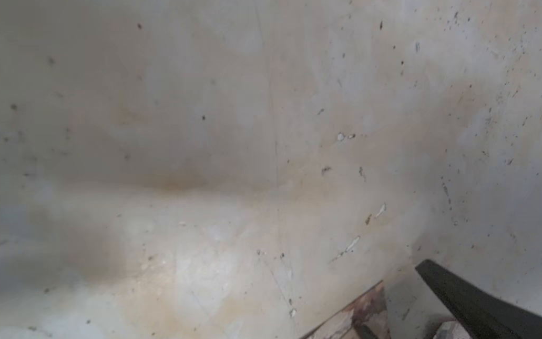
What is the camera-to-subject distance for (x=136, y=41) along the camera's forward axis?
0.10 meters

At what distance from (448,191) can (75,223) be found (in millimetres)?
186

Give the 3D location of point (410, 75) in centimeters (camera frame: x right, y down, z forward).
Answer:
(6.2, -3.8, 16.2)

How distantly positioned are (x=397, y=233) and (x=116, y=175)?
0.14 m

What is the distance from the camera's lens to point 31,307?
103 mm

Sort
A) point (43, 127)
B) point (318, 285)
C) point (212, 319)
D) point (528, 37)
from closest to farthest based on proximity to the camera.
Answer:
1. point (43, 127)
2. point (212, 319)
3. point (318, 285)
4. point (528, 37)

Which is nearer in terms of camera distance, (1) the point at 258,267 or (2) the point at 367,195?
(1) the point at 258,267

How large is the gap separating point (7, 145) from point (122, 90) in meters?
0.03

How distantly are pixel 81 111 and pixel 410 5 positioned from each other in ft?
0.43

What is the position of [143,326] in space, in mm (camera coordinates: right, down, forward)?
(-47, 54, 124)

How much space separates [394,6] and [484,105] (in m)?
0.09

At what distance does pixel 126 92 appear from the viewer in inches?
4.11

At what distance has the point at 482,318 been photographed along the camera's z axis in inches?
6.44

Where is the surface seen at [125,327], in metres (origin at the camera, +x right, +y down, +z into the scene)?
(-0.052, 0.053, 0.120)

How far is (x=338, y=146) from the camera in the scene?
15.1 cm

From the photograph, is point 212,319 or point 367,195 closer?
point 212,319

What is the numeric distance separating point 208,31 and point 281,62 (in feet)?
0.09

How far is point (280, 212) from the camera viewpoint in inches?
5.66

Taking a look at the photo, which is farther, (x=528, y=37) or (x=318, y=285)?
(x=528, y=37)

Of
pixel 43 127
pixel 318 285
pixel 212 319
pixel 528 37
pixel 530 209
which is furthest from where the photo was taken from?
pixel 530 209

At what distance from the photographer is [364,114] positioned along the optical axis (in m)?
0.15

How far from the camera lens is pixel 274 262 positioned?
14.9 centimetres

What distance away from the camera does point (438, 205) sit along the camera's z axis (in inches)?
7.86
